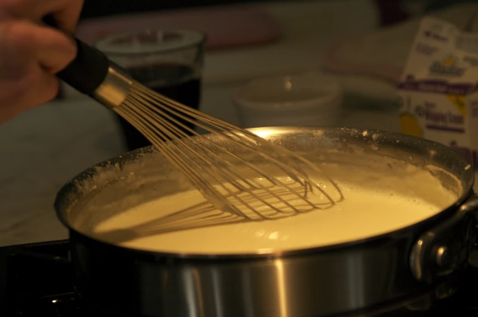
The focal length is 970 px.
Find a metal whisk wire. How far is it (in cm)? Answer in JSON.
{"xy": [204, 150], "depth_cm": 71.2}
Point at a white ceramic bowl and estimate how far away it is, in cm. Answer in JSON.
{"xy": [290, 101], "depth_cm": 93.5}
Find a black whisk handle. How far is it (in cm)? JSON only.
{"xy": [83, 66], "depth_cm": 64.8}
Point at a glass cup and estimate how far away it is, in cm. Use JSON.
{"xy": [159, 67], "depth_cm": 89.1}
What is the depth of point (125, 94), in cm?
67.3
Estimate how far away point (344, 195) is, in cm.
76.6
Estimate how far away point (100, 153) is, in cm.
95.7
